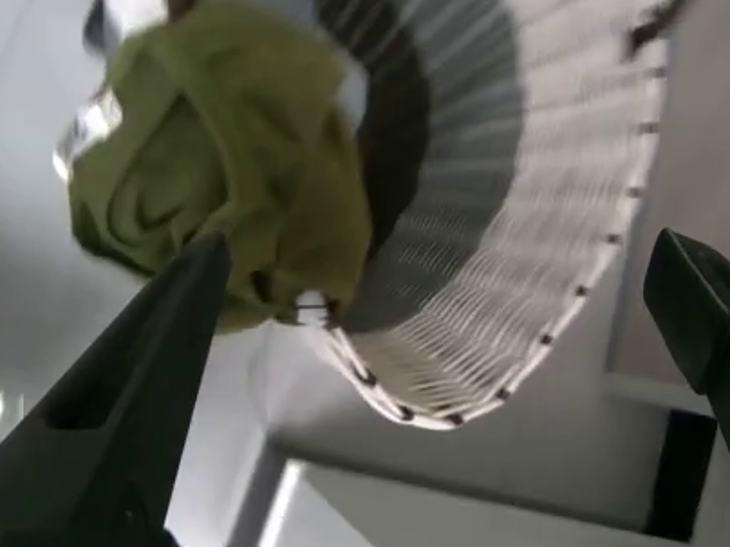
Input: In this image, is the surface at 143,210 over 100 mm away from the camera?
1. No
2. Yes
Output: 2.
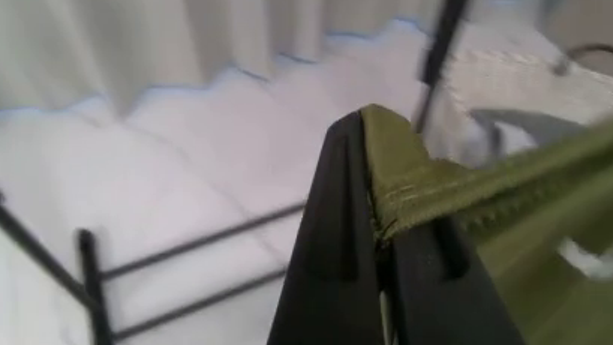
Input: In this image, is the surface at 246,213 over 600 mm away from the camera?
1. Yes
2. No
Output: 1.
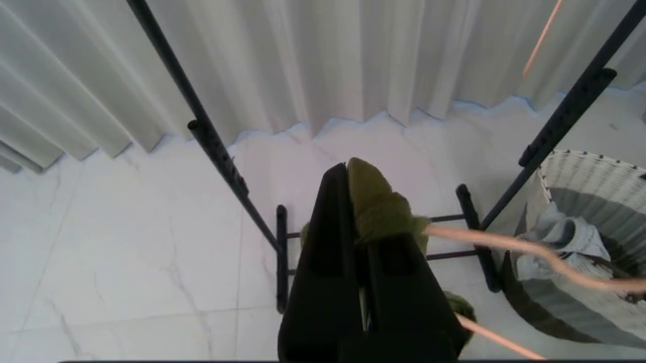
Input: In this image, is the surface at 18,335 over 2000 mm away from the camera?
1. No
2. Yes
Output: 1.
